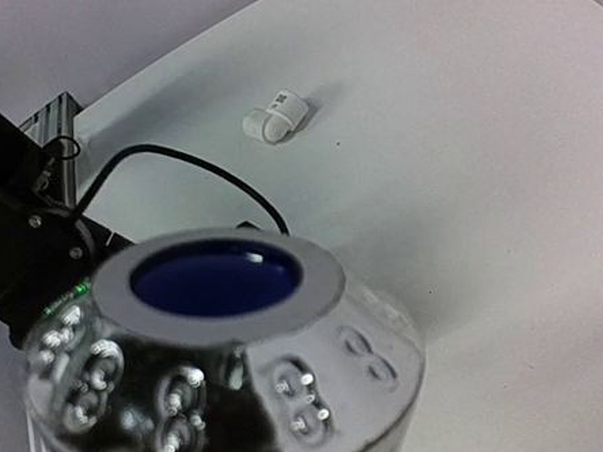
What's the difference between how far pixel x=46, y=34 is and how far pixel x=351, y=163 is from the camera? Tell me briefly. Approximately 14.3 centimetres.
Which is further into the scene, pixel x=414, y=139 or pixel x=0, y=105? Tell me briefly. Pixel x=0, y=105, by depth.
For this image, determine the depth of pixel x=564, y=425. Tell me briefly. Close to 28.0 centimetres.
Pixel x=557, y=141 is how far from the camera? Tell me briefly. It's roughly 38.6 centimetres from the lens.
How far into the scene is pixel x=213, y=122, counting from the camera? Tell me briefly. 55.3 centimetres or so.
